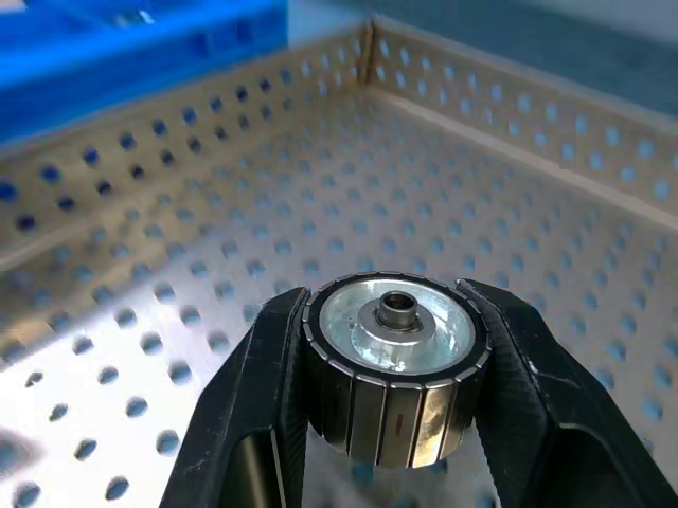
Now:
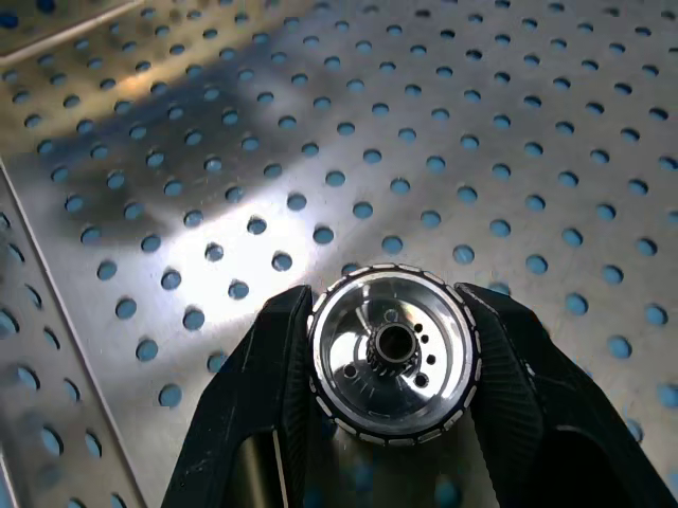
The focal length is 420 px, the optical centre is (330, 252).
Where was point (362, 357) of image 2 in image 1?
moved
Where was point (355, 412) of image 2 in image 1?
moved
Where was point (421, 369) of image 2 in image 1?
moved
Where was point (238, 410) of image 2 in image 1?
on the gripper
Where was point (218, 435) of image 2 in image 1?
on the gripper
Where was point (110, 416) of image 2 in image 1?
out of view
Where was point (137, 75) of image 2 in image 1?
out of view
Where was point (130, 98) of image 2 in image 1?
out of view
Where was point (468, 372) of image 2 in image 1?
moved
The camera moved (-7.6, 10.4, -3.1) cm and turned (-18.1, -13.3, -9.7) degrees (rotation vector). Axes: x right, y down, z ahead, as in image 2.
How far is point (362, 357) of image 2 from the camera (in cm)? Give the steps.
In image 1: it moved, so can't triangulate
Estimated depth ≈ 8.6 cm
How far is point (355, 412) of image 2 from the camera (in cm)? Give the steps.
In image 1: it moved, so can't triangulate
Estimated depth ≈ 8.0 cm
